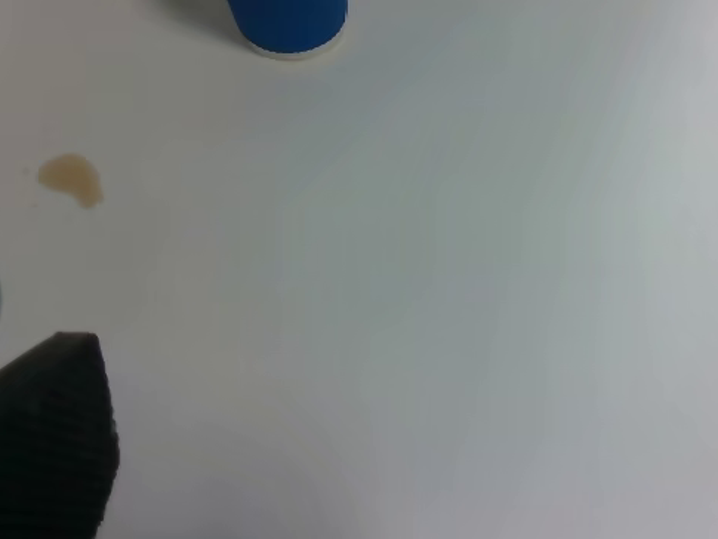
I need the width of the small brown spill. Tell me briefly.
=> About 0.018 metres, judging by the image.
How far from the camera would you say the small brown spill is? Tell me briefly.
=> Its depth is about 0.412 metres.
